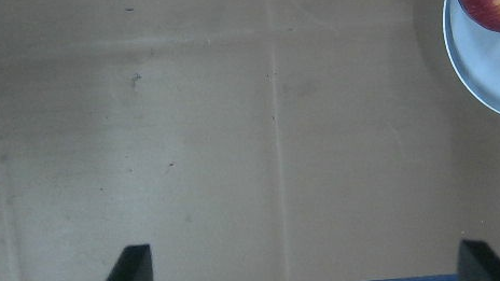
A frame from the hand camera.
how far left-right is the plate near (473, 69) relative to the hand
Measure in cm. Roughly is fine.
16 centimetres right.
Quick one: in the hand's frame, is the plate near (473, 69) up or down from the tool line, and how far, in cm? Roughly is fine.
4 centimetres up.
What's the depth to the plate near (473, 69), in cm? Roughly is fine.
42 centimetres.
